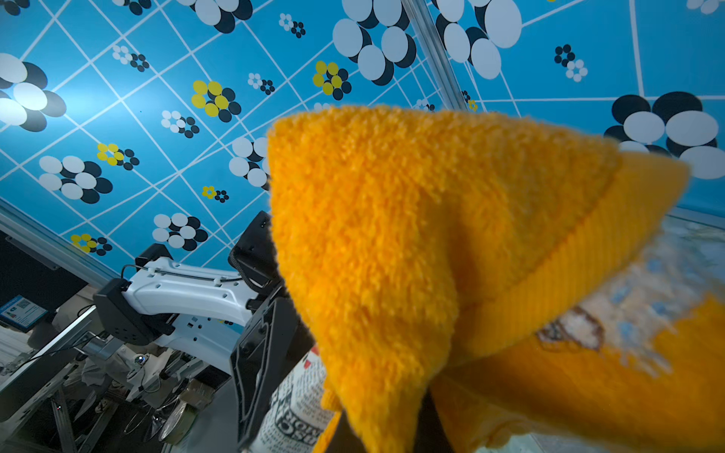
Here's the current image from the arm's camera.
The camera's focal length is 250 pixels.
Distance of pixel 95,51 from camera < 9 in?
No.
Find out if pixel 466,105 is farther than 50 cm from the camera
Yes.
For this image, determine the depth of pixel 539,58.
About 50.0 cm.
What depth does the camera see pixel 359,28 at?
About 66.3 cm.
